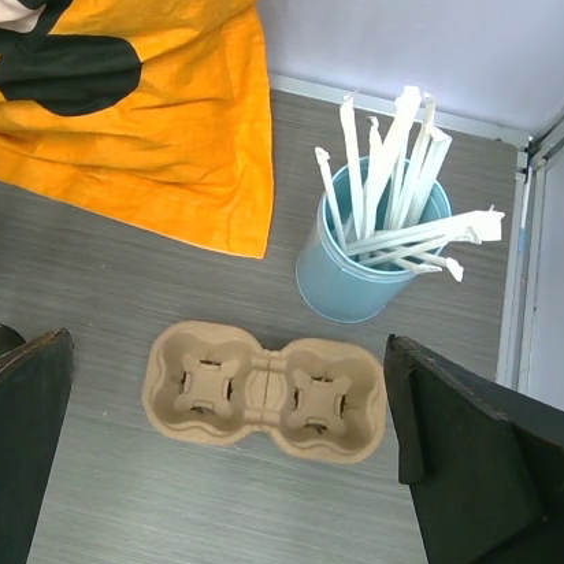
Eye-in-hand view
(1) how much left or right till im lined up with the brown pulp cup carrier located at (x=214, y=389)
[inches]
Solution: Left: 0.7 in.
